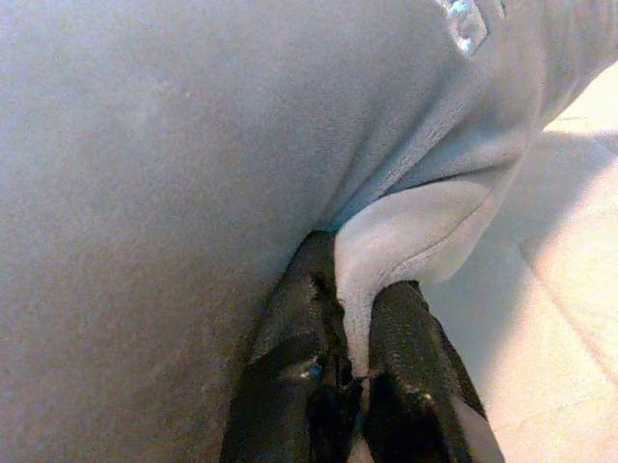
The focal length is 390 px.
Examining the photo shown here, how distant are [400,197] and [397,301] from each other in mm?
28

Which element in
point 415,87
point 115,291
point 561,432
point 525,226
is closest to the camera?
point 115,291

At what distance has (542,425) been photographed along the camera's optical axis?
0.618 feet

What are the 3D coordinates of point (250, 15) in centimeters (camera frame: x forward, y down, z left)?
(6.8, -3.7, 1.0)

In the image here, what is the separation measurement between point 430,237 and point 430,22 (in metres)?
0.045

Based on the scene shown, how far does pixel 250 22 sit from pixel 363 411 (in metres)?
0.069

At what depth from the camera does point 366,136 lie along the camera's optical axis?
83mm

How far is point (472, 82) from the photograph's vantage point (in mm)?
93

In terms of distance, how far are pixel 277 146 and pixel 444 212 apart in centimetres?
4.4

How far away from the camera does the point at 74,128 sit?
0.202 feet

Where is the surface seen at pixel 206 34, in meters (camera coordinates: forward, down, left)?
(0.066, -0.032, 0.017)

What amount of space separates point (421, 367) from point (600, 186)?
11.04 inches

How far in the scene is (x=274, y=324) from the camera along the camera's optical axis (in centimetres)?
6.7

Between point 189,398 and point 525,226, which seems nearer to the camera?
point 189,398

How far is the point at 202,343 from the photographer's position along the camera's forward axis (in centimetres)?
7.0

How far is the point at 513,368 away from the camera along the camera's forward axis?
209 mm

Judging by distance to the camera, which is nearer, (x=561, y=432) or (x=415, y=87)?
(x=415, y=87)

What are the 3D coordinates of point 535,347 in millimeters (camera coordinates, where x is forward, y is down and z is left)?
(213, 65, -122)

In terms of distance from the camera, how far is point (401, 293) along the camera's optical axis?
0.073 m

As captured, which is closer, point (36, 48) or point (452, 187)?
point (36, 48)

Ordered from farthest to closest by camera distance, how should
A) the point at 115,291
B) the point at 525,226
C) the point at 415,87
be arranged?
1. the point at 525,226
2. the point at 415,87
3. the point at 115,291

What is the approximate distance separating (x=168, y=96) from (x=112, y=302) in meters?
0.034

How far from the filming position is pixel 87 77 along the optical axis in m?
0.063
